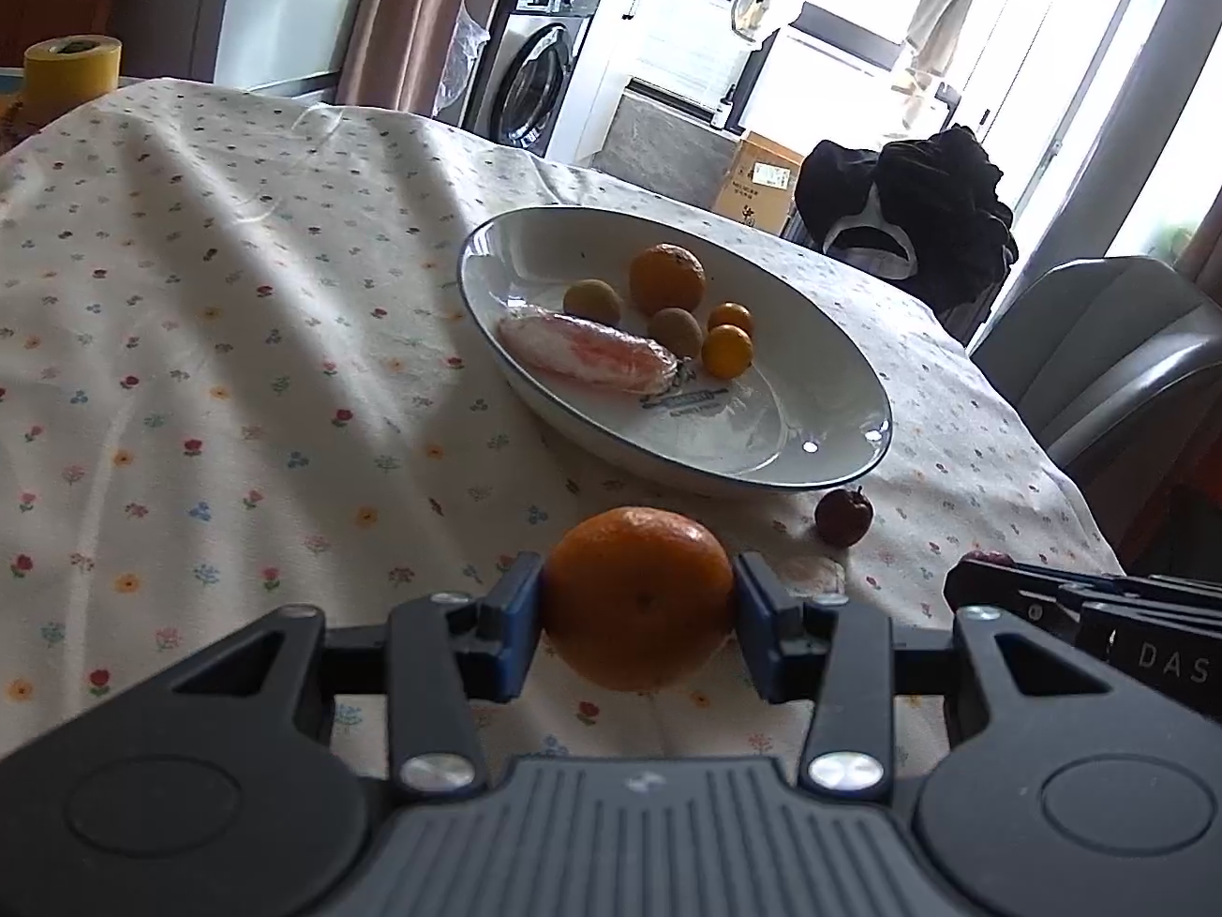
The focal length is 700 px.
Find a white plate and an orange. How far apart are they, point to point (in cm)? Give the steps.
White plate: pixel (804, 422), depth: about 32.4 cm
Orange: pixel (638, 587), depth: about 12.4 cm
Gap across the image: about 8.2 cm
Depth gap = 32.4 - 12.4 = 20.0 cm
Straight-line distance = sqrt(gap across the image^2 + depth gap^2) = sqrt(8.2^2 + 20.0^2) = 21.6 cm
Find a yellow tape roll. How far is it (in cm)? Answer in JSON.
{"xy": [91, 62], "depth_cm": 31.9}
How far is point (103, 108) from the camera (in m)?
0.323
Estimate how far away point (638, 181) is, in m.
2.802
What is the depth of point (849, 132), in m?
2.529
